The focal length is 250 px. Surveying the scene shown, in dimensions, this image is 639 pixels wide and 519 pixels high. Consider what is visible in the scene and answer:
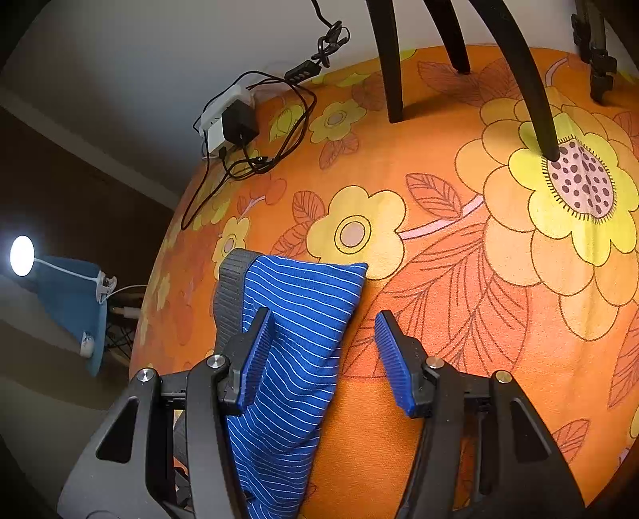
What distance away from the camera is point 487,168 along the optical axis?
0.113m

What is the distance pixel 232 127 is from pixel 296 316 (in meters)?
0.299

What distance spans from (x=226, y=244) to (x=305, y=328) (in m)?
0.163

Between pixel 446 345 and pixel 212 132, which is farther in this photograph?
pixel 212 132

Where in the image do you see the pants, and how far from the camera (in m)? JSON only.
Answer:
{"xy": [296, 319], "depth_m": 0.123}

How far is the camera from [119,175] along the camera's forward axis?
41.83 inches

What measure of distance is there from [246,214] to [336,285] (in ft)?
0.507

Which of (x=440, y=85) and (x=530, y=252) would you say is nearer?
(x=530, y=252)

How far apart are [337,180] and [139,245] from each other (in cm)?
148.8

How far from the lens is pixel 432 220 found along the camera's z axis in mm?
125

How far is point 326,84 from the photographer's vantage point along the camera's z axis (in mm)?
259

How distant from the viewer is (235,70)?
0.930ft

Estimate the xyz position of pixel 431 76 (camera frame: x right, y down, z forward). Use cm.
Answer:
(9.9, -15.9, 16.2)

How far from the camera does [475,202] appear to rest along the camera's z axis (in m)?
0.112

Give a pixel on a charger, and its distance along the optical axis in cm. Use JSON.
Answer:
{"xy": [236, 124], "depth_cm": 30.0}

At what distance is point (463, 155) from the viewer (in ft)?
0.409

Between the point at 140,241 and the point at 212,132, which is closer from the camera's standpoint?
the point at 212,132

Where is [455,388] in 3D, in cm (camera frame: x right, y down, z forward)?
(4.3, 4.3, 6.1)

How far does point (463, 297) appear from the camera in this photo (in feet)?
0.333
